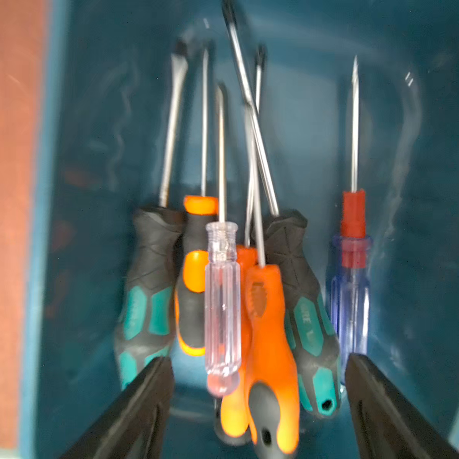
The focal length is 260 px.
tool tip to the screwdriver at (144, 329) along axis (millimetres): 28
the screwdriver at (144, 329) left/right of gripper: left
